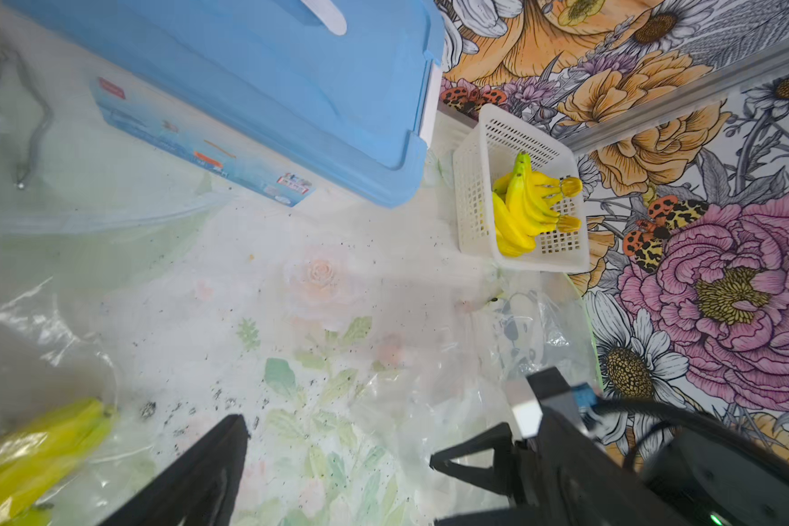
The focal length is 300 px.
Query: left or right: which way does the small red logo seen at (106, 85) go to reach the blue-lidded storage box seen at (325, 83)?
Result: right
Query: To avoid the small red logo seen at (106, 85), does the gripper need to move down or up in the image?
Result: down
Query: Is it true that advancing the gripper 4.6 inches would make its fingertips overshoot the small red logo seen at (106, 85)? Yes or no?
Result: no
